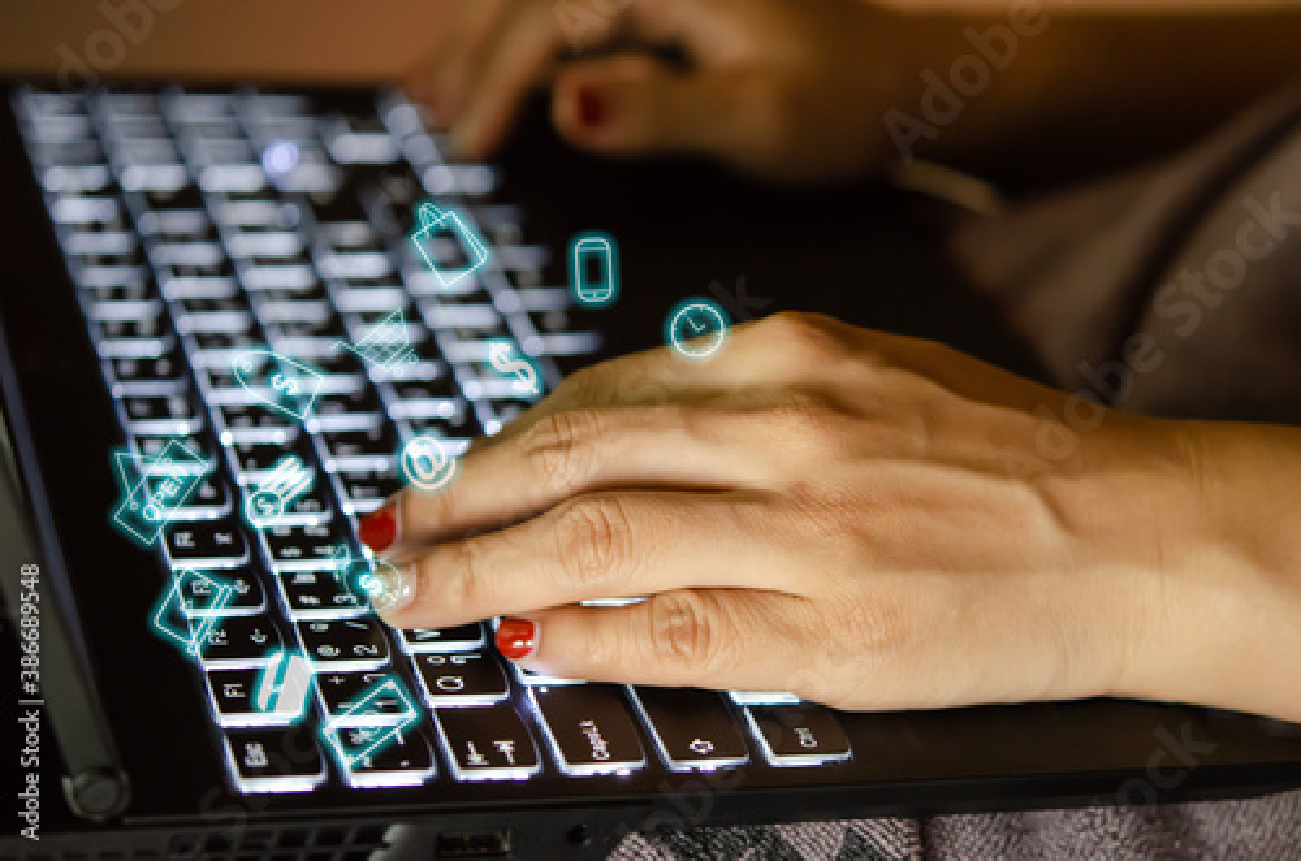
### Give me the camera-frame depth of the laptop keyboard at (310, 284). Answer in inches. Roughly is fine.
22 inches.

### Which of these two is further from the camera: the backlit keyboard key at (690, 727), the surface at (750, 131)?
The surface at (750, 131).

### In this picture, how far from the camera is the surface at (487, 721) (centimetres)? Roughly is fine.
43 centimetres.

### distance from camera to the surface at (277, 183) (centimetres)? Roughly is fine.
60 centimetres.

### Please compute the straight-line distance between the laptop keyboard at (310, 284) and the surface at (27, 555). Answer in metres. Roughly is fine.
0.17 metres.

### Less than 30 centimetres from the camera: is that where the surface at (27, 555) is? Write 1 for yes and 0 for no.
0

